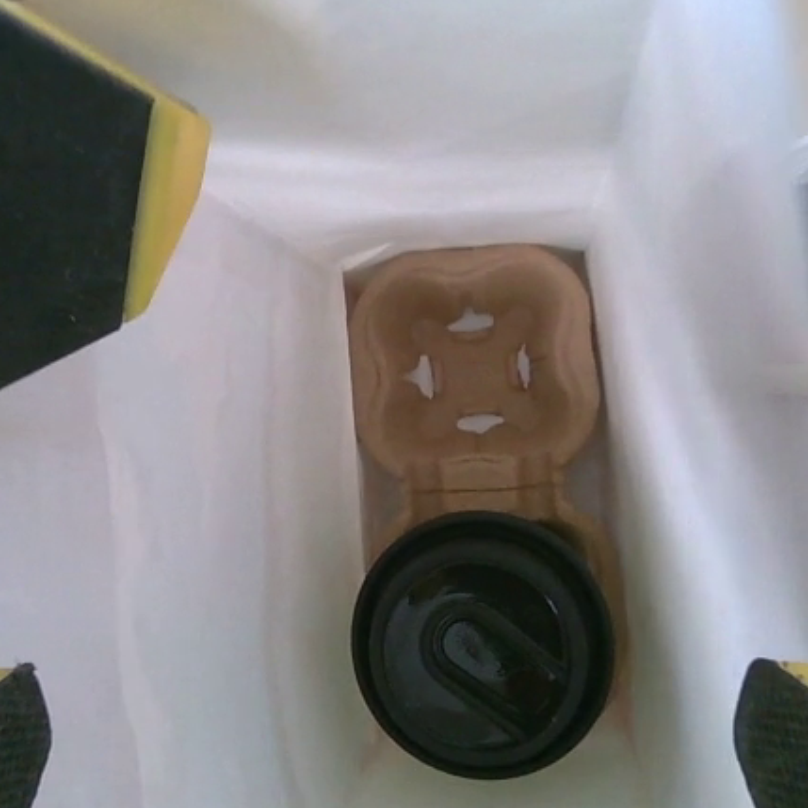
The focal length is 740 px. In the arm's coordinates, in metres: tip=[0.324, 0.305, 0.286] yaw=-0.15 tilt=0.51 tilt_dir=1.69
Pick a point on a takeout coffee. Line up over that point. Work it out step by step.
Takeout coffee: at (483, 643)
Where the gripper would land: (454, 542)
Gap right in the picture ~ 0.009 m
Gap up in the picture ~ -0.033 m
Picture right, in the arm's axes = (cos(yaw), sin(yaw)) = (cos(-0.15), sin(-0.15)) = (0.989, -0.149)
Picture up, in the arm's axes = (-sin(yaw), cos(yaw)) = (0.149, 0.989)
Move = gap right * picture right + gap up * picture up = 0.009 * (0.989, -0.149) + (-0.033) * (0.149, 0.989) = (0.004, -0.034) m
Goal = tip + move = (0.324, 0.305) + (0.004, -0.034) = (0.328, 0.271) m
Length of the move = sqrt(0.004**2 + (-0.034)**2) = 0.034 m
Lined up to begin with (within 0.02 m)? 0.034 >= 0.02, so no
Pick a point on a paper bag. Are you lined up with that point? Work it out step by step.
Paper bag: at (217, 592)
Where the gripper would land: (454, 542)
Gap right in the picture ~ -0.064 m
Gap up in the picture ~ -0.009 m
Picture right, in the arm's axes = (cos(yaw), sin(yaw)) = (cos(-0.15), sin(-0.15)) = (0.989, -0.149)
Picture up, in the arm's axes = (-sin(yaw), cos(yaw)) = (0.149, 0.989)
Move = gap right * picture right + gap up * picture up = -0.064 * (0.989, -0.149) + (-0.009) * (0.149, 0.989) = (-0.065, 0.001) m
Goal = tip + move = (0.324, 0.305) + (-0.065, 0.001) = (0.259, 0.306) m
Length of the move = sqrt((-0.065)**2 + 0.001**2) = 0.065 m
Lined up (within 0.02 m)? 0.065 >= 0.02, so no
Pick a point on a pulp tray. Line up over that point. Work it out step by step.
Pulp tray: at (473, 356)
Where the gripper would land: (454, 542)
Gap right in the picture ~ 0.004 m
Gap up in the picture ~ 0.074 m
Picture right, in the arm's axes = (cos(yaw), sin(yaw)) = (cos(-0.15), sin(-0.15)) = (0.989, -0.149)
Picture up, in the arm's axes = (-sin(yaw), cos(yaw)) = (0.149, 0.989)
Move = gap right * picture right + gap up * picture up = 0.004 * (0.989, -0.149) + 0.074 * (0.149, 0.989) = (0.015, 0.073) m
Goal = tip + move = (0.324, 0.305) + (0.015, 0.073) = (0.339, 0.378) m
Length of the move = sqrt(0.015**2 + 0.073**2) = 0.075 m
Lined up to begin with (within 0.02 m)? 0.075 >= 0.02, so no
